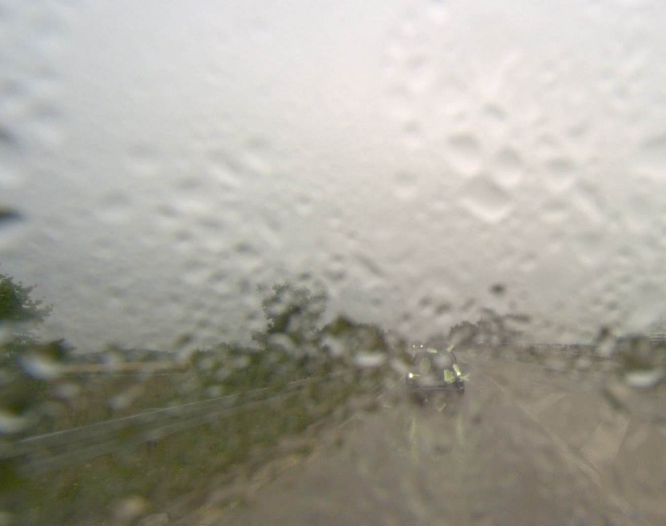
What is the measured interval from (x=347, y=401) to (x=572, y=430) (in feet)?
19.7

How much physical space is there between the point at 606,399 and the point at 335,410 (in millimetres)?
7572

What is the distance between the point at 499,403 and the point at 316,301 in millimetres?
13457

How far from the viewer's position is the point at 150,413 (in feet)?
36.0

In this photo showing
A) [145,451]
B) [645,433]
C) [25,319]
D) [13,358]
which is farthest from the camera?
[25,319]

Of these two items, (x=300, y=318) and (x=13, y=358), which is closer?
(x=13, y=358)

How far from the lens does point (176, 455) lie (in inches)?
242

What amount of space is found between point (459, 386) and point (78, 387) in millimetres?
9497

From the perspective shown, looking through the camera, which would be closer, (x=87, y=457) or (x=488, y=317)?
(x=87, y=457)

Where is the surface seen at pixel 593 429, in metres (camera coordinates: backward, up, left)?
(-7.12, -3.00, -4.79)

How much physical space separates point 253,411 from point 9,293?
17.6 ft

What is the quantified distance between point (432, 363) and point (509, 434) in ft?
28.6

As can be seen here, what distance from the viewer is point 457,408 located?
35.6ft

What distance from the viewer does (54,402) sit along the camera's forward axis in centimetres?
1161

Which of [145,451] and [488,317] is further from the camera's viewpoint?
[488,317]

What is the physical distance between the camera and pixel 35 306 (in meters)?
10.0

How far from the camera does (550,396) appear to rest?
38.9ft

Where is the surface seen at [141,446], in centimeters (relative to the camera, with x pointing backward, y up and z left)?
(-515, -194, 193)

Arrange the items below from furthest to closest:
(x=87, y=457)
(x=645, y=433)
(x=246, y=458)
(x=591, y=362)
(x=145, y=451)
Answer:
(x=591, y=362) → (x=645, y=433) → (x=246, y=458) → (x=145, y=451) → (x=87, y=457)

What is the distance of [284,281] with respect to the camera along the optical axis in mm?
24932

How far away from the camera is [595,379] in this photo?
1668 centimetres

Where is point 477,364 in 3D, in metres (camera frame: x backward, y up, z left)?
(-28.12, -6.53, -9.49)

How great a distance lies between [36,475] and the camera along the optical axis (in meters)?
3.98
